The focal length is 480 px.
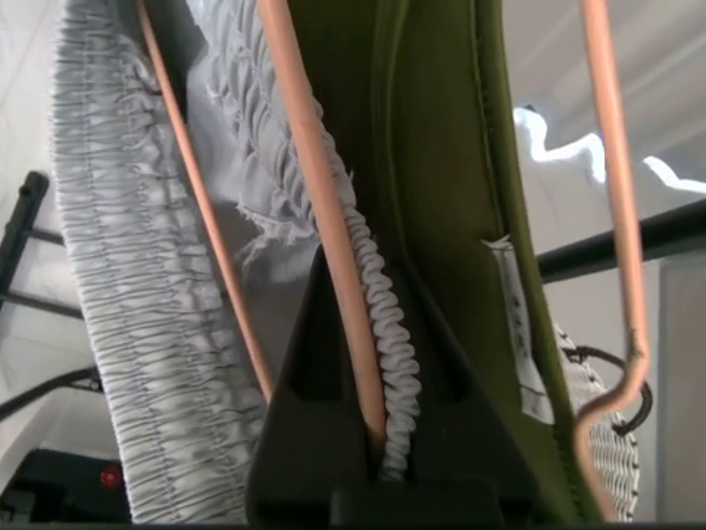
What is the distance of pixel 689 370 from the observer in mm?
1295

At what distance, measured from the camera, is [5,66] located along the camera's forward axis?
1034mm

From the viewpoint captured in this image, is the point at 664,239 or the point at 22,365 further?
the point at 22,365

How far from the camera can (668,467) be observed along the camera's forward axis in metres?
1.28

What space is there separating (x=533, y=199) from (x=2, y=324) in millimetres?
1362

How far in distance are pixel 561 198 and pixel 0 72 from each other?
148.8cm

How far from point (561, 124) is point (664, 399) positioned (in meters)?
0.81

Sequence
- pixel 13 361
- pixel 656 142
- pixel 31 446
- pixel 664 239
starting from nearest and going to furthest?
pixel 664 239
pixel 31 446
pixel 13 361
pixel 656 142

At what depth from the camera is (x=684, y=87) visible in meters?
1.10

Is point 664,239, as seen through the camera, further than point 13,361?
No

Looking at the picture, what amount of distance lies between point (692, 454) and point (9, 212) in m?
1.74

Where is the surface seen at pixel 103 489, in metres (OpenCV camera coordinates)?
(-0.404, 0.364, 0.731)

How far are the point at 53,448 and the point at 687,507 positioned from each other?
1438mm

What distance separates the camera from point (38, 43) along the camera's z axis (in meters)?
1.06

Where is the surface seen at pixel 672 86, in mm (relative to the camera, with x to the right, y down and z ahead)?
(722, -404, 1107)

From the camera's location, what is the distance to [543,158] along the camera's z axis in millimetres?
1415

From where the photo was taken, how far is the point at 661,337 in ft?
4.57

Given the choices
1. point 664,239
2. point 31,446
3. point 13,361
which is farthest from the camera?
point 13,361

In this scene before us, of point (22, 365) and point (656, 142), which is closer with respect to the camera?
point (22, 365)

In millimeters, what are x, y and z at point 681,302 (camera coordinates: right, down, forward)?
(912, 104, 1366)

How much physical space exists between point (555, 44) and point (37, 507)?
1.36 m

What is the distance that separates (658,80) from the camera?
3.630ft

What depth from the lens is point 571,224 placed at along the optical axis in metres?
1.40
